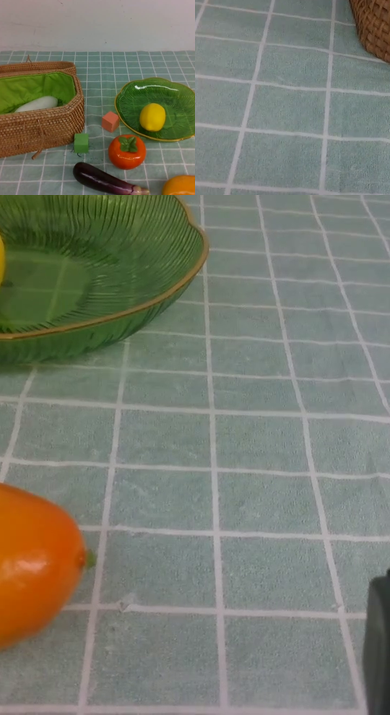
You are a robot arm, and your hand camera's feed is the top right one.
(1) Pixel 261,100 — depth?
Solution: Roughly 0.282 m from the viewpoint.
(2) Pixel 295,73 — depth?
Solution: Roughly 0.303 m from the viewpoint.
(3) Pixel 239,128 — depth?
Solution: Roughly 0.265 m from the viewpoint.
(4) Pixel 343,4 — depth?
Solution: Roughly 0.368 m from the viewpoint.
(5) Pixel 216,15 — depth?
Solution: Roughly 0.343 m from the viewpoint.
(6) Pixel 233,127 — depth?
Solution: Roughly 0.265 m from the viewpoint.
